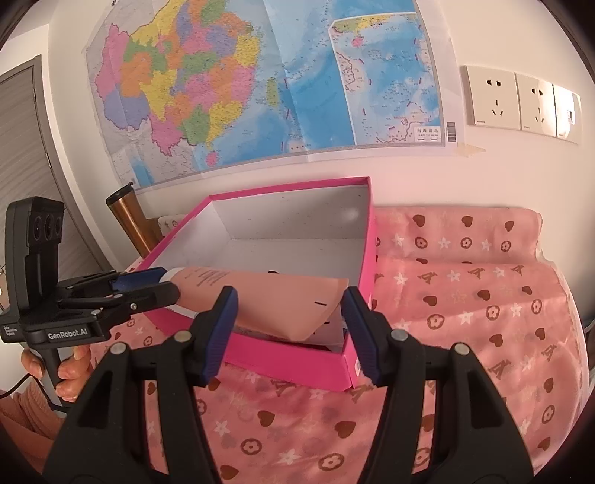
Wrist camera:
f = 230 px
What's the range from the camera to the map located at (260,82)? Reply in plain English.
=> The distance from the camera to the map located at (260,82) is 11.5 inches.
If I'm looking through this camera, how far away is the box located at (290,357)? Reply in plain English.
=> The image puts the box located at (290,357) at a depth of 5.8 inches.
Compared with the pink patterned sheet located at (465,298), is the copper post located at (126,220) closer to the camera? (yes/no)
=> No
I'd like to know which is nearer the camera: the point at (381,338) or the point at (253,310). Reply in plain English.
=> Weighing the point at (381,338) against the point at (253,310) for camera distance, the nearer is the point at (381,338).
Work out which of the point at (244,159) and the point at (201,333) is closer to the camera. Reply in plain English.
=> Checking the point at (244,159) against the point at (201,333), the one with less depth is the point at (201,333).
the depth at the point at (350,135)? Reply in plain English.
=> The z-distance from the camera to the point at (350,135) is 11.6 inches.
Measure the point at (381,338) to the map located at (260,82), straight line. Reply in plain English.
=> The point at (381,338) and the map located at (260,82) are 14.0 inches apart.
